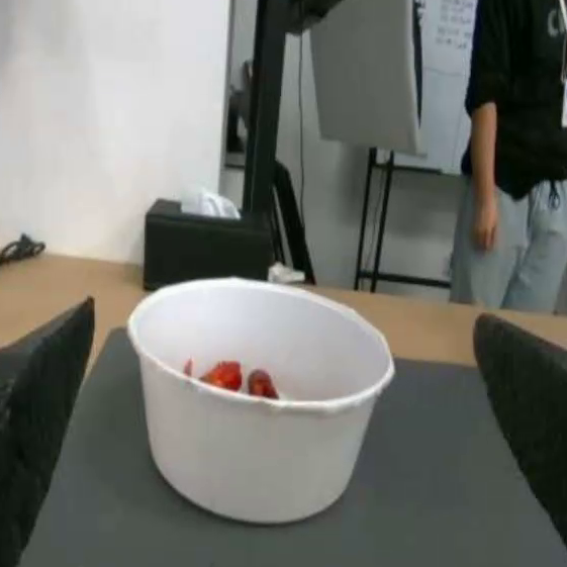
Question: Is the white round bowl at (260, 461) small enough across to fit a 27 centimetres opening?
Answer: yes

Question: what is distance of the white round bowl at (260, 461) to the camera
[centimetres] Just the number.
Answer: 36.8

